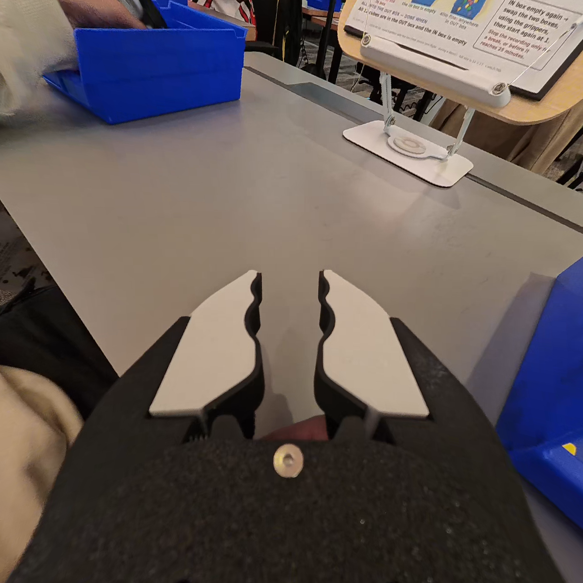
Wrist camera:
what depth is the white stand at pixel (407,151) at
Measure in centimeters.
45.2 centimeters
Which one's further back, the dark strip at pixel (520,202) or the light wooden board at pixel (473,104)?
the dark strip
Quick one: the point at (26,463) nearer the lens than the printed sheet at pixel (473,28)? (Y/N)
Y
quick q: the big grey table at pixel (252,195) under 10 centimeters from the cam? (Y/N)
N
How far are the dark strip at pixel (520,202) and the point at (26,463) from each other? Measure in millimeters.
703 millimeters
